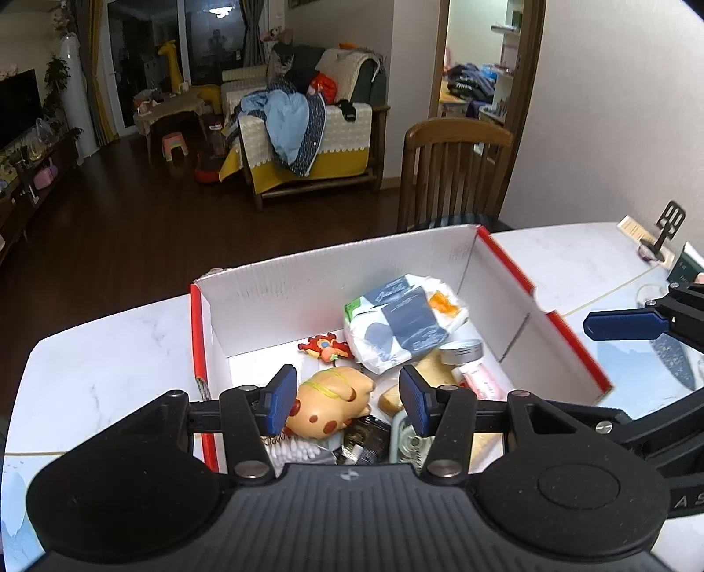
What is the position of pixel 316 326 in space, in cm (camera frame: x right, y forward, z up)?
(-3.3, 33.3, -3.4)

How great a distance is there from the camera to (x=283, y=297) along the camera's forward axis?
0.964 ft

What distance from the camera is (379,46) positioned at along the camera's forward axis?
1524 mm

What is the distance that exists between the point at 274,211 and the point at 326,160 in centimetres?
42.2

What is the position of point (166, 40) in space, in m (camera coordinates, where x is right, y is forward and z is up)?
(-2.285, 2.723, 3.166)

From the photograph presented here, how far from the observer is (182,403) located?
0.284 ft

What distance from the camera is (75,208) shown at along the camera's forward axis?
1.994 meters

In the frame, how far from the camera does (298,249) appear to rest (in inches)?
62.95

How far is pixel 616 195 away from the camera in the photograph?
654 millimetres

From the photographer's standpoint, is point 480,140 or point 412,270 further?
point 480,140

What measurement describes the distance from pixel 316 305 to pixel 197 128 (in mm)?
3188

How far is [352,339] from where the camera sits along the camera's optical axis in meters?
0.288

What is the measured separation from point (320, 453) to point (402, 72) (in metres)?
1.947

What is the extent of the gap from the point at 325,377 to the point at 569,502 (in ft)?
0.693

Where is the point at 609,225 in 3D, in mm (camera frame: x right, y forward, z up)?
(597, 566, 155)

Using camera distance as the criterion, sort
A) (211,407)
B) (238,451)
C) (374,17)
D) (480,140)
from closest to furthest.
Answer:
(238,451) < (211,407) < (480,140) < (374,17)

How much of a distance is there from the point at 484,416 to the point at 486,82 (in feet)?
11.908

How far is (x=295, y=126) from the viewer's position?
140.1 cm

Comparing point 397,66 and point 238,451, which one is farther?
point 397,66

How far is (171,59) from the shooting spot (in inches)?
112.42

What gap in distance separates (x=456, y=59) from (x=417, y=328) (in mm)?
4725

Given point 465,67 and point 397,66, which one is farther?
point 465,67

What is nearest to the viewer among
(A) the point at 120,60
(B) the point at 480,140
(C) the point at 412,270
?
(C) the point at 412,270
